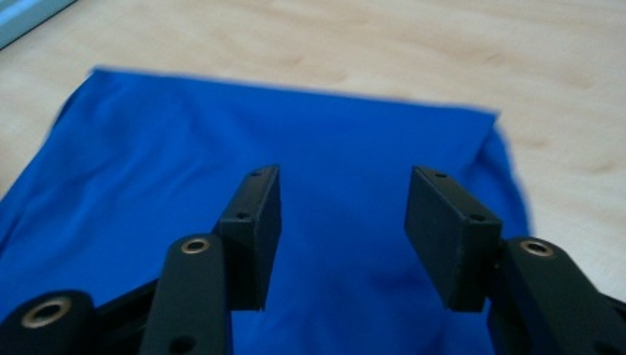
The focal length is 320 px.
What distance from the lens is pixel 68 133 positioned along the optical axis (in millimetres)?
251

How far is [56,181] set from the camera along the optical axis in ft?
0.75

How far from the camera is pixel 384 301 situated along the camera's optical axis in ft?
0.52

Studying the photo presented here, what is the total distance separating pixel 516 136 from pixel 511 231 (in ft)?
0.21

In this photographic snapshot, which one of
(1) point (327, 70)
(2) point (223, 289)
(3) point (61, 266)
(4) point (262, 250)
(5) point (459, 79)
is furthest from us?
(1) point (327, 70)

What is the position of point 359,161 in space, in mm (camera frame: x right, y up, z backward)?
(29, 9, -200)

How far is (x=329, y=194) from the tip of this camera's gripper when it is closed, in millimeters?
79

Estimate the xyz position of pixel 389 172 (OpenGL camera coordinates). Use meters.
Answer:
(0.046, 0.003, -0.193)

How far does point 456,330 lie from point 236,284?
4.62 inches

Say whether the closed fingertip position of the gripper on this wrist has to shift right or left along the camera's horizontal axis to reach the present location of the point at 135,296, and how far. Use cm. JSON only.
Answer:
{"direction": "left", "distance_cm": 4.6}

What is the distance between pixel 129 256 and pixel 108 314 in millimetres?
143

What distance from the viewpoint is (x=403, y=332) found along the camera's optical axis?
0.15 metres

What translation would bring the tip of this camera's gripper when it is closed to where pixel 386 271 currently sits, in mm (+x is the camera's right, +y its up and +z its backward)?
(29, -42, -52)

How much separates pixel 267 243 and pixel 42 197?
222 millimetres

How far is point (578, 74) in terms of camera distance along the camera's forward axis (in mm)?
210

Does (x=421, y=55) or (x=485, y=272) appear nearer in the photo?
(x=485, y=272)

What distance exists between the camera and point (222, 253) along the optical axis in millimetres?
67

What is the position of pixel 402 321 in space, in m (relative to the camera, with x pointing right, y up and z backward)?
(0.042, -0.068, -0.151)

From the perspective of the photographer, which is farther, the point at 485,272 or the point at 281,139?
the point at 281,139

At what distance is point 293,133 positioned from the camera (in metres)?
0.22

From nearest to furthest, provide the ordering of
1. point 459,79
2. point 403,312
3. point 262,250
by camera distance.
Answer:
point 262,250 < point 403,312 < point 459,79

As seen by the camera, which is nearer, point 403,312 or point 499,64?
point 403,312

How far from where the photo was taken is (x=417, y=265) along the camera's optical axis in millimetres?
163

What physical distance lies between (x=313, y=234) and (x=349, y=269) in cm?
2.8

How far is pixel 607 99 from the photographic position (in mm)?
197

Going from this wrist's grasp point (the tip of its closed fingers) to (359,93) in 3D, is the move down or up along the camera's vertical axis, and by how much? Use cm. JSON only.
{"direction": "up", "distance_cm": 6.6}

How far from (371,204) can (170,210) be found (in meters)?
0.12
